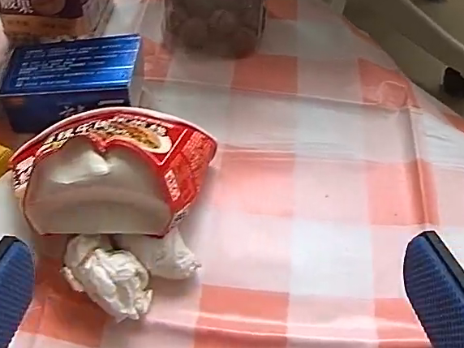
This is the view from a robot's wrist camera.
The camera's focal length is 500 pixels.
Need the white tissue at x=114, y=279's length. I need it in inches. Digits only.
2.4

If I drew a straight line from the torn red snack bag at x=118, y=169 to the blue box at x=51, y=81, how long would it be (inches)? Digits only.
4.7

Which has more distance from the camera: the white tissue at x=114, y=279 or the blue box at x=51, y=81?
blue box

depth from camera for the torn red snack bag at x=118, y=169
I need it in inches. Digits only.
10.9

